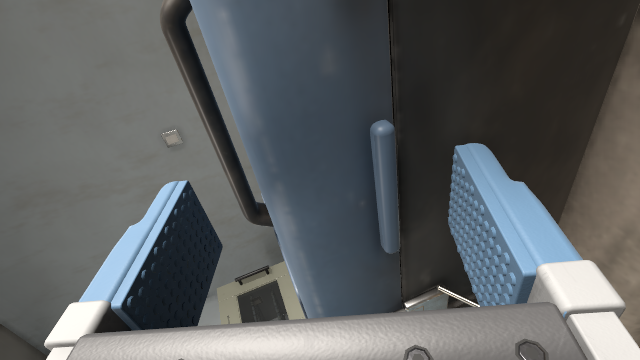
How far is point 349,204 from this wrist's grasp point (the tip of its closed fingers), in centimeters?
1.6

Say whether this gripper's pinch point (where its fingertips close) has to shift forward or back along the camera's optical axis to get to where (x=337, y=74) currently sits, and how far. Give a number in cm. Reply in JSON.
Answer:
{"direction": "back", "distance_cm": 2.2}

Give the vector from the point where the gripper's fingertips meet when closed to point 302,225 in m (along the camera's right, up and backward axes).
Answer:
(-0.009, -0.010, -0.011)

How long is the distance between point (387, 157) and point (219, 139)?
118 mm

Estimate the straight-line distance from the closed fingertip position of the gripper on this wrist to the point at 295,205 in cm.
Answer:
1.2

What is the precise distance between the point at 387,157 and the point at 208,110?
11.6 cm

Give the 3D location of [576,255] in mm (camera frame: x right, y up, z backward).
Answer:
(56, -16, -74)

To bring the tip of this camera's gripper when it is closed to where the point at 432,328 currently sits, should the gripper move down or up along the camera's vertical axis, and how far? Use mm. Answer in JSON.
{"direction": "down", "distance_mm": 18}

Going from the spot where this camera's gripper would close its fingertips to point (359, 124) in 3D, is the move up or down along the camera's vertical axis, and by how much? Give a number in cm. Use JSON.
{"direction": "up", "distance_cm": 2.9}

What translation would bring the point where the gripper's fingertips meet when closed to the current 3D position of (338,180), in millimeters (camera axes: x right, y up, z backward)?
(6, 8, -3)

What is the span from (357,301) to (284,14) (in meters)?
0.148

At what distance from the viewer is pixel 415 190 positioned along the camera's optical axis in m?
0.151

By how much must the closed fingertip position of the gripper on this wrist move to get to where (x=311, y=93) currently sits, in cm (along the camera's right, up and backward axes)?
(-0.4, 3.7, 2.1)

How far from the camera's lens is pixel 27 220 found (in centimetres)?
178.7

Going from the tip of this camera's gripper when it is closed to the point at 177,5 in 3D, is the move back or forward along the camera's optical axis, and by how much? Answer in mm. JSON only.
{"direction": "forward", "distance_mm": 31}

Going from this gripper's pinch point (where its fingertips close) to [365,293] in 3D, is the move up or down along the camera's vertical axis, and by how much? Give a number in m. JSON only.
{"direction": "down", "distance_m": 0.053}

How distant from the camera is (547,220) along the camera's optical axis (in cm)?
8.2

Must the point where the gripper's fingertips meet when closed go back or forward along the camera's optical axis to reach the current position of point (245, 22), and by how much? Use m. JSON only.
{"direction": "back", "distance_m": 0.038}

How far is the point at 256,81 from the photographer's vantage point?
103 millimetres

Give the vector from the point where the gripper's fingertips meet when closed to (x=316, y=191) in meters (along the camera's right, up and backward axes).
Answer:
(-0.003, 0.004, -0.002)
